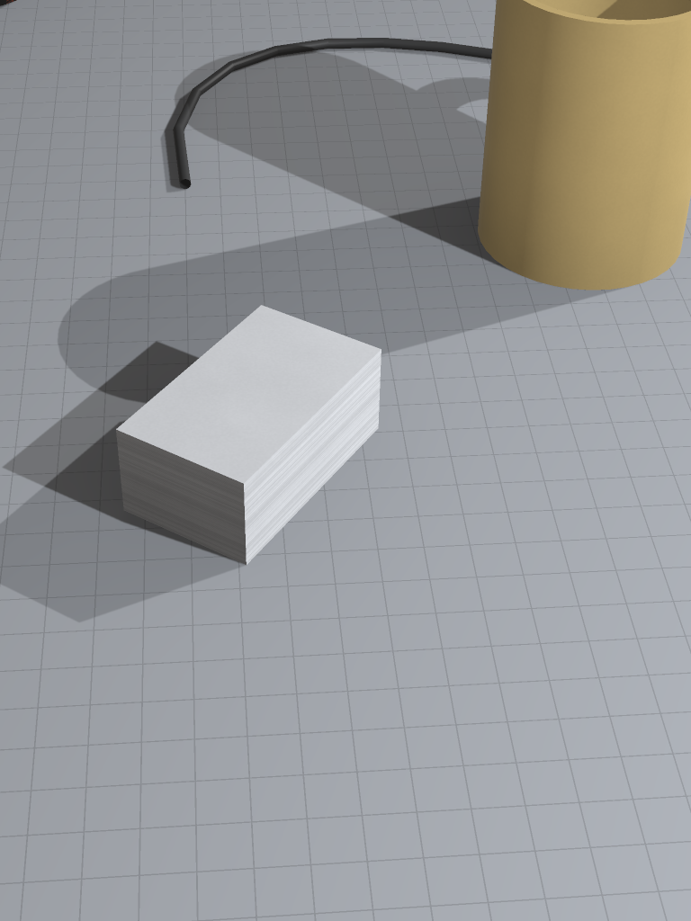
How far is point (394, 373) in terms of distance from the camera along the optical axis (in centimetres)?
46.9

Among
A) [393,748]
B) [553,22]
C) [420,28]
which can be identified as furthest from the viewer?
[420,28]

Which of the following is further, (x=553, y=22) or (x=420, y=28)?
(x=420, y=28)

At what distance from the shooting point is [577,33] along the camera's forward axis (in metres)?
0.452

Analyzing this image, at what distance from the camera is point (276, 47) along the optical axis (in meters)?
0.626

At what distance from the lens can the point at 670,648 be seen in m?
0.386

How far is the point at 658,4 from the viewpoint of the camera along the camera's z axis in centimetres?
50.4

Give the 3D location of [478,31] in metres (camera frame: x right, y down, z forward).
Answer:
(0.054, -0.175, 0.649)

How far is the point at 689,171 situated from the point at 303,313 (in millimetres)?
128

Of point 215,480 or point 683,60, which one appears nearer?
point 215,480

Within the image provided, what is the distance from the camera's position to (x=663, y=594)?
1.312 feet

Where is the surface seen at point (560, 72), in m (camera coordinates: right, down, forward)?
(0.062, -0.113, 0.461)

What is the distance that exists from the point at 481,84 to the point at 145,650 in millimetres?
315

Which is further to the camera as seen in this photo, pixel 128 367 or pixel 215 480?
pixel 128 367

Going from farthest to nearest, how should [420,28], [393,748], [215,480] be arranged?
[420,28]
[215,480]
[393,748]

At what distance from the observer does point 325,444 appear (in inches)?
16.60

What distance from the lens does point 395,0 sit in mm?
671

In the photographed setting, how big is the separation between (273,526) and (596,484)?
0.090 meters

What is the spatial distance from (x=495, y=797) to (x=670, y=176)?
0.222 m

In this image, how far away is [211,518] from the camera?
40.2 centimetres

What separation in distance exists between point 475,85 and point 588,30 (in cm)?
16.4

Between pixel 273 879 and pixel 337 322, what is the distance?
204 millimetres

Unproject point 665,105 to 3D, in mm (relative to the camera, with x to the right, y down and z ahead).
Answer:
(94, -104, 467)
